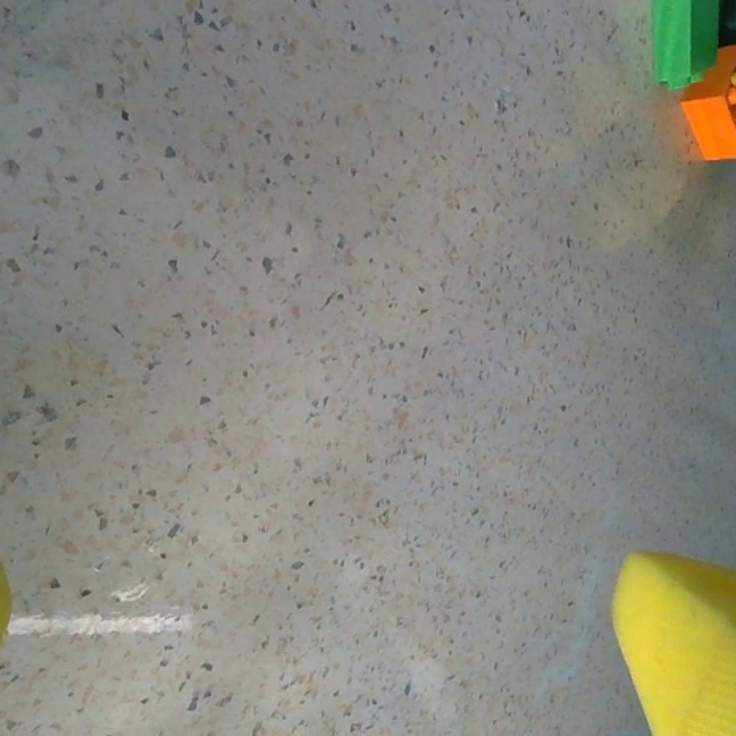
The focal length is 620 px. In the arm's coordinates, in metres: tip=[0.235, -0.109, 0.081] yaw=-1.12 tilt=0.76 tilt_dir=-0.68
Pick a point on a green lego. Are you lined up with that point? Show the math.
Green lego: pixel (686, 10)
Spot straight below the gripper: (114, 458)
Offset right in the image ≈ 0.261 m
Offset up in the image ≈ 0.153 m
Image right, in the arm's axes = (cos(yaw), sin(yaw)) = (cos(-1.12), sin(-1.12)) = (0.436, -0.900)
Image up, in the arm's axes = (-sin(yaw), cos(yaw)) = (0.900, 0.436)
Move = offset right × image right + offset up × image up = 0.261 × (0.436, -0.900) + 0.153 × (0.900, 0.436) = (0.251, -0.168) m
Target = tip + move = (0.235, -0.109) + (0.251, -0.168) = (0.486, -0.277) m
Distance to move = √(0.251² + (-0.168)²) = 0.302 m
Lined up (within 0.02 m)? 0.302 ≥ 0.02, so no
